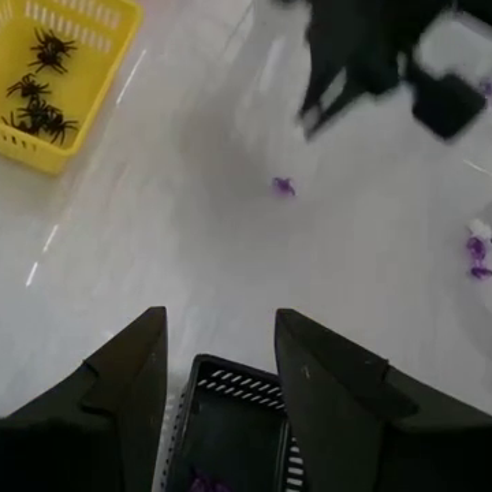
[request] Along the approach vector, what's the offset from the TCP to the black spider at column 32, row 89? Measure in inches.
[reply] That'd be 10.7 in.
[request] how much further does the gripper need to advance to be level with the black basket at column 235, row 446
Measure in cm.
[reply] 14.7 cm along the approach axis.
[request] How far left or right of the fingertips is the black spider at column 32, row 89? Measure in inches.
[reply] 5.1 in to the left, approximately.
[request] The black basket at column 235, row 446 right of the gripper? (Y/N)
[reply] Y
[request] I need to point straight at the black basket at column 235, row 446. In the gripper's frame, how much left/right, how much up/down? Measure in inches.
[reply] You'd move 1.0 in to the right and 7.0 in down.
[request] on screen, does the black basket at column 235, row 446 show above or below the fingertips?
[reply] The black basket at column 235, row 446 appears below the fingertips in the photo.
